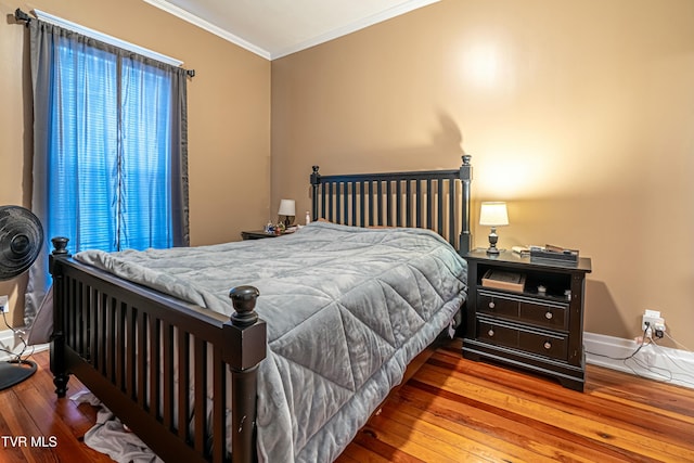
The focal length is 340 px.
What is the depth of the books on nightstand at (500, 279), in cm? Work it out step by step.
Edges: (482, 277), (524, 284)
Actual size ≈ 29.1 cm
Size in the image = √((524 − 482)² + (284 − 277)²) = 43 px
Distance = focal length × actual size ÷ size in the image = 340 × 29.1 ÷ 43 = 230.1 cm
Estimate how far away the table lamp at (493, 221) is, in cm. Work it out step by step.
Edges: (493, 201), (493, 254)
Actual size ≈ 37.6 cm
Size in the image = 254 − 201 = 53 px
Distance = focal length × actual size ÷ size in the image = 340 × 37.6 ÷ 53 = 241.2 cm
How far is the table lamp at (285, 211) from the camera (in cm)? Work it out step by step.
Edges: (286, 198), (286, 228)
Actual size ≈ 32.7 cm
Size in the image = 228 − 198 = 30 px
Distance = focal length × actual size ÷ size in the image = 340 × 32.7 ÷ 30 = 370.6 cm
